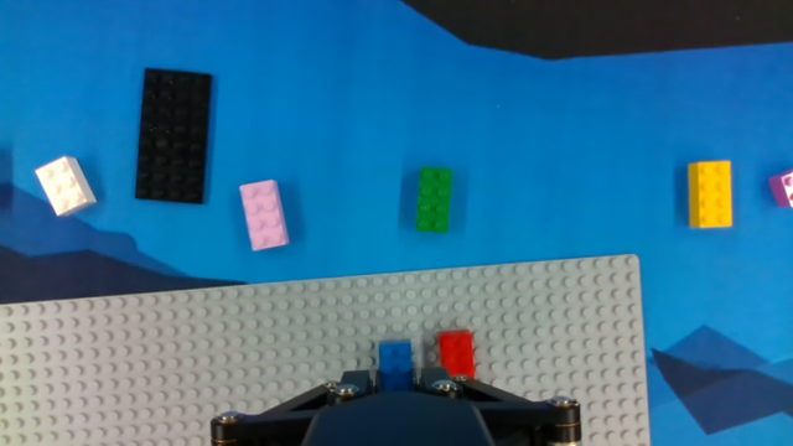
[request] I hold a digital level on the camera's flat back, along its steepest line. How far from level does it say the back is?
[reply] 1 degree
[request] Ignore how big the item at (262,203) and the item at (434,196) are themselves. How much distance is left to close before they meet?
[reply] 2.5 inches
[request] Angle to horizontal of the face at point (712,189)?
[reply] 3 degrees
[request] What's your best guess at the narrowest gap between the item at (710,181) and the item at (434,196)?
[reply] 4.6 inches
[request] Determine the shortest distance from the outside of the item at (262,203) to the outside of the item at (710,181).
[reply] 7.8 inches
